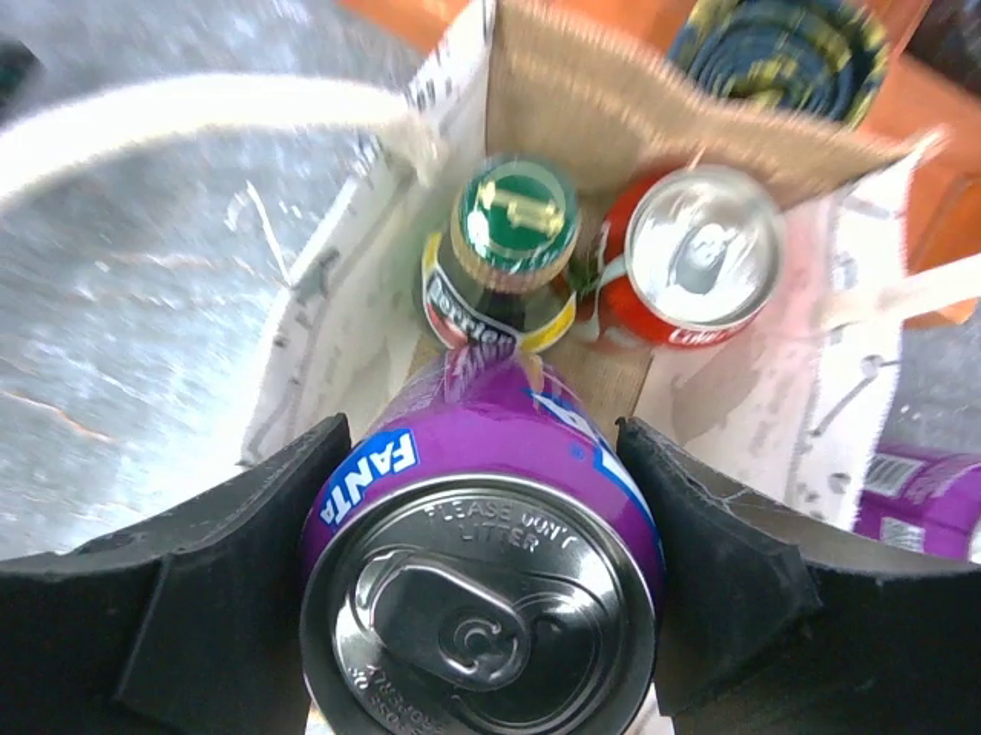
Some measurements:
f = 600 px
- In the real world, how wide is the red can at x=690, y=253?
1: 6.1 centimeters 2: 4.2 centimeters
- 1: 6.1 centimeters
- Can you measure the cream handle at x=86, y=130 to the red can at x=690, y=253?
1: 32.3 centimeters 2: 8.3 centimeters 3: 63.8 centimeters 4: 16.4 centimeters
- 4: 16.4 centimeters
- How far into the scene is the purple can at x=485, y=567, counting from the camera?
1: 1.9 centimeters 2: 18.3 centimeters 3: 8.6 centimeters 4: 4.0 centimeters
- 3: 8.6 centimeters
